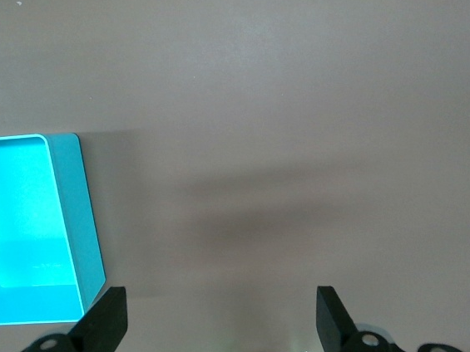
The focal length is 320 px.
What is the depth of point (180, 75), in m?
0.54
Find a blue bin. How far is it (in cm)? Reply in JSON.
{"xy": [39, 274], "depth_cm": 63.5}
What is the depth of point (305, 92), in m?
0.54
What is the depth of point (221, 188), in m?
0.58
